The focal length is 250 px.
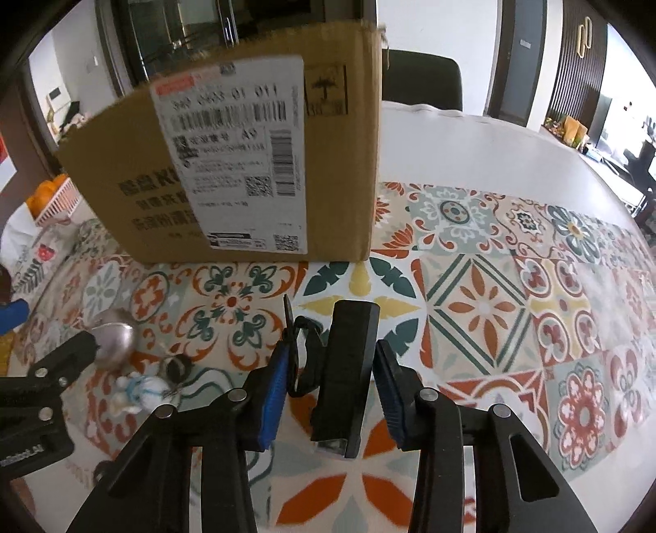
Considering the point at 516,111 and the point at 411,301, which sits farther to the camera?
the point at 516,111

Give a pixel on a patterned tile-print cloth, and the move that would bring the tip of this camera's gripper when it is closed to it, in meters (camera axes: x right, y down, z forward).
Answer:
(491, 295), offset (0.118, -0.027, 0.032)

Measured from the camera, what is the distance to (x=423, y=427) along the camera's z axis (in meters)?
0.064

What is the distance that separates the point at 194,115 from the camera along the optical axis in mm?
85

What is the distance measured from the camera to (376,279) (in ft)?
0.578

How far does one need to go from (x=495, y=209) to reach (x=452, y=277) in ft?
0.369

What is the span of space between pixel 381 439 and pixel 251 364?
90 mm

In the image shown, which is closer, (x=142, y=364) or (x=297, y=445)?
(x=297, y=445)

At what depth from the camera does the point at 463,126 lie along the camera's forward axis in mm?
337

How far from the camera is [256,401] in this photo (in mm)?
72

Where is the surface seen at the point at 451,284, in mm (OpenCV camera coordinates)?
(87, 2, 169)

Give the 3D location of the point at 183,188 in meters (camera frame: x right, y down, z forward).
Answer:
(-0.088, -0.056, 0.124)

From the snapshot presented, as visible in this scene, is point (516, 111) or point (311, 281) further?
point (516, 111)

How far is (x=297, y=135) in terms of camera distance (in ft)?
0.323

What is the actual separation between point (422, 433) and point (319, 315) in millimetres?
111

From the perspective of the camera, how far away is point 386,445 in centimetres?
11.7

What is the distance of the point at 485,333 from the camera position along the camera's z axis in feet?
0.481

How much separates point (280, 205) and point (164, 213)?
0.086m
